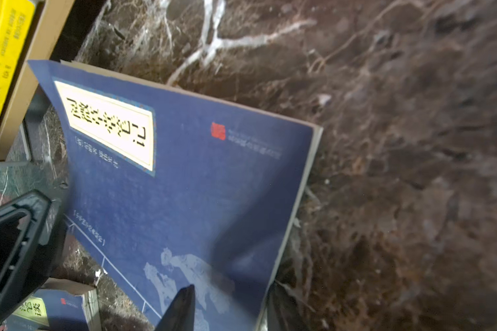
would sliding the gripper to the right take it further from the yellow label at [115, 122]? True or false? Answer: True.
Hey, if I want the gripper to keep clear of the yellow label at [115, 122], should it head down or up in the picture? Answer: Down.
